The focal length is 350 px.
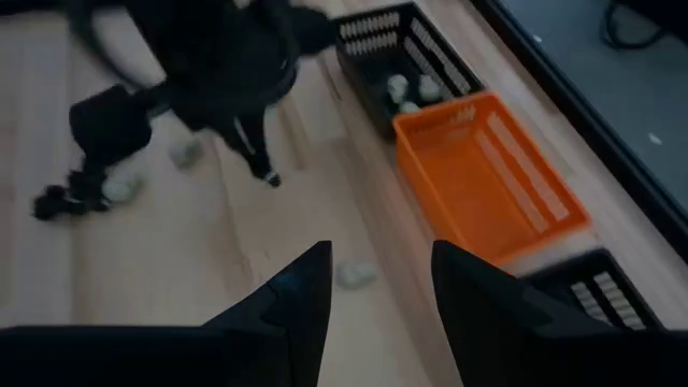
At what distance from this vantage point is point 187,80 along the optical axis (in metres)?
0.210

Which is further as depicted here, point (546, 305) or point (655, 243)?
point (655, 243)

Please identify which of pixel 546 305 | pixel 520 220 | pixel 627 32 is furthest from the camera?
pixel 627 32

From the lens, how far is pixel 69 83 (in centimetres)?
38.2

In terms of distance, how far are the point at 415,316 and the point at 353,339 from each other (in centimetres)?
5.5

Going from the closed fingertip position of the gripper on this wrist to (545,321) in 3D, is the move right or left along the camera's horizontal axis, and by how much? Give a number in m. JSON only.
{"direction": "right", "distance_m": 0.023}

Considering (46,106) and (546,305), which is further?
(46,106)

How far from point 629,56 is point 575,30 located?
28.8cm

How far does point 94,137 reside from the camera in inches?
7.98

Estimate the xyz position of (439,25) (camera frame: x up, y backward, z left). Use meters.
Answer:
(0.233, -0.475, -0.127)

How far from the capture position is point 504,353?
66mm

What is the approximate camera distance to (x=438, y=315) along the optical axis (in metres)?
0.294

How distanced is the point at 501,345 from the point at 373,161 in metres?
0.302

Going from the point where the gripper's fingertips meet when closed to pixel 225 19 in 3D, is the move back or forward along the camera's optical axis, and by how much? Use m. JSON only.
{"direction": "forward", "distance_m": 0.084}

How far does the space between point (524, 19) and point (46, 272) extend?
7.208 ft

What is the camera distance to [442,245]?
101 millimetres

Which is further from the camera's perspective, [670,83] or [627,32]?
[627,32]

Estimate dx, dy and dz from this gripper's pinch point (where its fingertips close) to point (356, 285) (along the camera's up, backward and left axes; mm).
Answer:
(-58, -190, 2)

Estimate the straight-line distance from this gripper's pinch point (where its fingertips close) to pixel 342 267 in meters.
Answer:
0.196

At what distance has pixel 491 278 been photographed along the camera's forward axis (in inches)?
3.05

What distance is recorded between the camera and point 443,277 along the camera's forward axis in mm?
94

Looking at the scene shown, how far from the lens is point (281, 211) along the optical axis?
0.328 m

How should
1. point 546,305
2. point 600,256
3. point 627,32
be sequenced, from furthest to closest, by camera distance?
point 627,32 > point 600,256 > point 546,305

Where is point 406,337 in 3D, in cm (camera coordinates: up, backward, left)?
(-11.5, -28.4, -5.0)

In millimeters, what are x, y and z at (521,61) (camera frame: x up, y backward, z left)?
(173, -446, -226)

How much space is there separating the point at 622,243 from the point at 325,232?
0.290m

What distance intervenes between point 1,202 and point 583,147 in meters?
0.586
